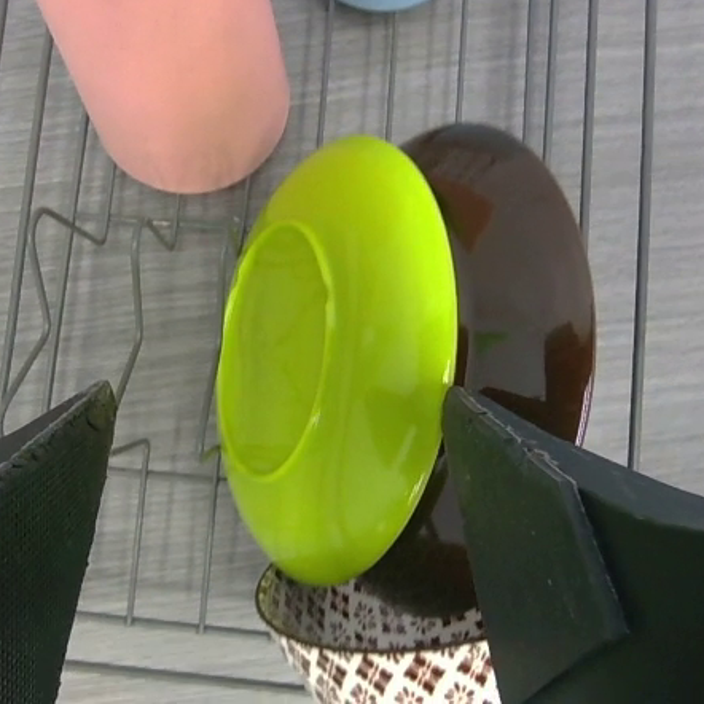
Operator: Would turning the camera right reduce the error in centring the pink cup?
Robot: no
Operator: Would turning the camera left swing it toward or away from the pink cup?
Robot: toward
